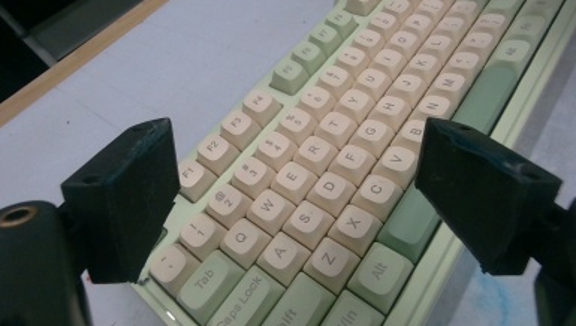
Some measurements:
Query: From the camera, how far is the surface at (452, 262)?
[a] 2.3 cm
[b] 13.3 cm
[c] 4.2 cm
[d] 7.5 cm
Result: b
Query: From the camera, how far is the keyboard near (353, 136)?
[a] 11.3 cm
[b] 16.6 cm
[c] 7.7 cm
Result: b
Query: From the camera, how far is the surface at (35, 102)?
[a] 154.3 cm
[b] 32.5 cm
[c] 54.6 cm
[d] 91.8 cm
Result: b
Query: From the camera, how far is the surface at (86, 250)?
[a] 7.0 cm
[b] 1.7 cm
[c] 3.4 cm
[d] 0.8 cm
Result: a
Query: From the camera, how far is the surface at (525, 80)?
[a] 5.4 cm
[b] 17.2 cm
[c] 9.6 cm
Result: b
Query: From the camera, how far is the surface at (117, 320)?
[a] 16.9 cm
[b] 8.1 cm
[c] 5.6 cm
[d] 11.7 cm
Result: a
